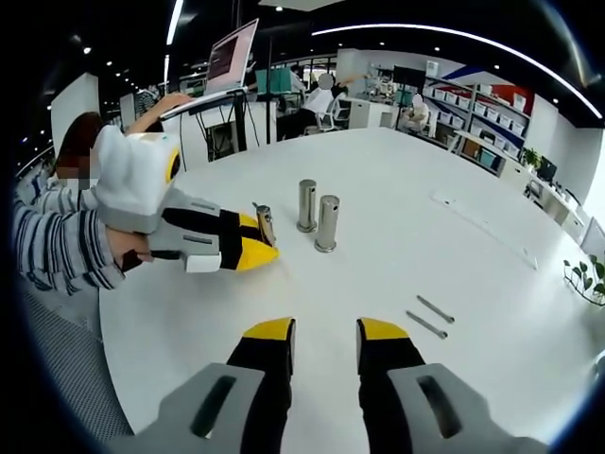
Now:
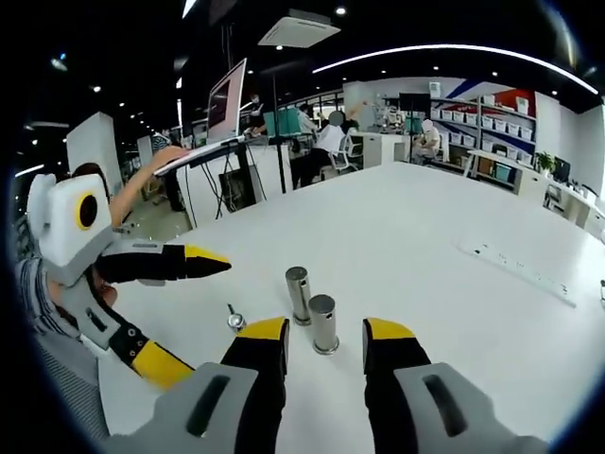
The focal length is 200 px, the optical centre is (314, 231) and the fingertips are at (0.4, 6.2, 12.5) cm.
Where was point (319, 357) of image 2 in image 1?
[320, 254]
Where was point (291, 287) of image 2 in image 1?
[302, 195]
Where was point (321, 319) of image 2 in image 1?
[327, 211]
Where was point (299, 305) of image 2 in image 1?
[305, 212]
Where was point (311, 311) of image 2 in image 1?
[316, 216]
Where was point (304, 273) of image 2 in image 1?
[314, 184]
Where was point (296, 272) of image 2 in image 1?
[307, 183]
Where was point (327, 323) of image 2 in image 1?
[331, 220]
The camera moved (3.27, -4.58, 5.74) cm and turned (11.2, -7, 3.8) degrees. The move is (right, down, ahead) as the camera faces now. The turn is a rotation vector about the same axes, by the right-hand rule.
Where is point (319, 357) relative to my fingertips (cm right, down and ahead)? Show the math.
Match in image 1: (320, 254)
Lens distortion: too large to triangulate
Depth ≈ 15.7 cm
Right of the camera ≈ 0.5 cm
Down from the camera ≈ 11.6 cm
Offset = (right, down, depth) − fingertips = (0.5, 11.6, 15.7) − (0.4, 6.2, 12.5) = (0.1, 5.4, 3.2) cm
Would closing now pinch that exact spot? no
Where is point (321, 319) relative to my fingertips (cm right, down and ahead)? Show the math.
Match in image 1: (327, 211)
Lens distortion: too large to triangulate
Depth ≈ 13.4 cm
Right of the camera ≈ 0.5 cm
Down from the camera ≈ 6.3 cm
Offset = (right, down, depth) − fingertips = (0.5, 6.3, 13.4) − (0.4, 6.2, 12.5) = (0.1, 0.1, 0.9) cm
Would closing now pinch that exact spot? maybe
